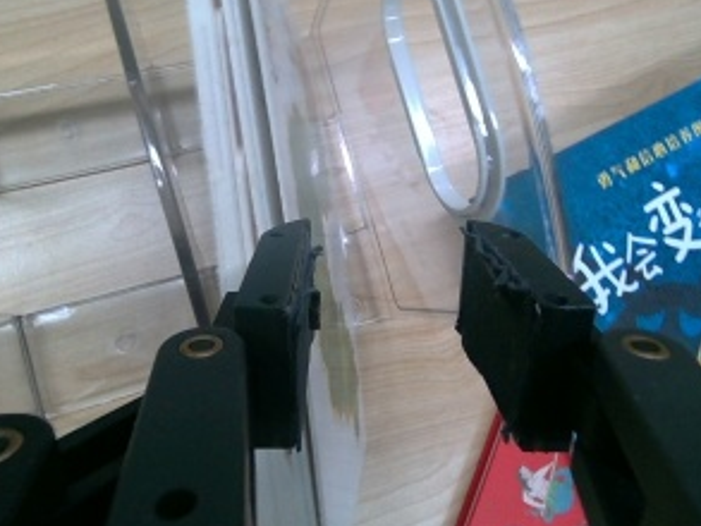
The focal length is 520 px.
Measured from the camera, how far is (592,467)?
0.073 meters

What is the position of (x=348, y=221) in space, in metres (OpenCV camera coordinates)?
(-0.001, -0.021, 0.255)

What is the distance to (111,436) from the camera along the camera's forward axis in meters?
0.069

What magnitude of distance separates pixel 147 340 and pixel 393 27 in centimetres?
16.6

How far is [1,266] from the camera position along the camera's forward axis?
8.65 inches

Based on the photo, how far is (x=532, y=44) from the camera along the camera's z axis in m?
0.286

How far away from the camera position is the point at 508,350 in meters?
0.086

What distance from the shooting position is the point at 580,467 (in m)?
0.076

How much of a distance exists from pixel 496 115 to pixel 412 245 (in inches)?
5.36

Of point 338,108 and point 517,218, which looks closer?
point 517,218

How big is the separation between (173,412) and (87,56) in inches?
9.10

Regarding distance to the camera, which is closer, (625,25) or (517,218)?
(517,218)

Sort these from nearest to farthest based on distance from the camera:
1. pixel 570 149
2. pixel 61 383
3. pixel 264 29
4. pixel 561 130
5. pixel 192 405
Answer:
pixel 192 405, pixel 264 29, pixel 61 383, pixel 570 149, pixel 561 130

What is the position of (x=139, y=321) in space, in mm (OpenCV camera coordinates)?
(-94, 26, 230)

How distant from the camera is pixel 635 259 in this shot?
257 millimetres

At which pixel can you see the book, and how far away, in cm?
[230,113], 11.9 cm

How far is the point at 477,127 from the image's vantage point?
0.131 metres

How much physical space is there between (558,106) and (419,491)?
216mm
